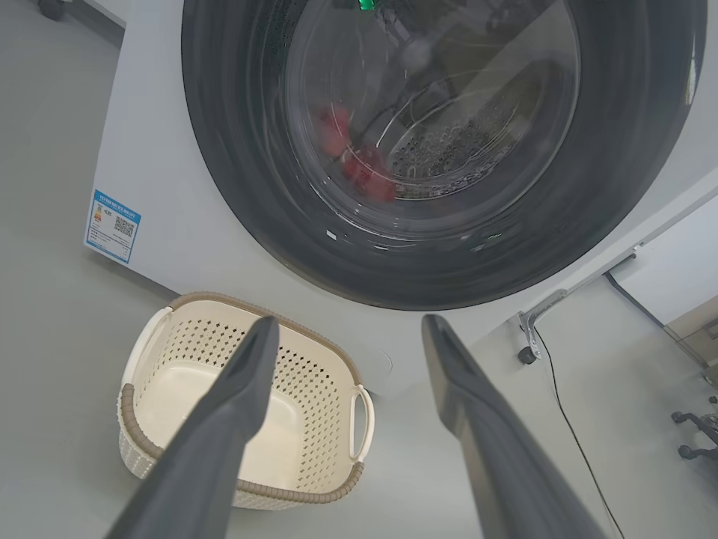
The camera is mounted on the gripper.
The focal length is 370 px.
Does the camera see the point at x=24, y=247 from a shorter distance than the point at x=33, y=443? No.
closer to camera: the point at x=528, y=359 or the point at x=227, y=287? The point at x=227, y=287.
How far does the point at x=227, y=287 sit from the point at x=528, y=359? Approximately 40.0 inches.
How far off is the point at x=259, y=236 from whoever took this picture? Approximately 17.3 inches.
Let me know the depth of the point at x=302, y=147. Approximately 16.1 inches.
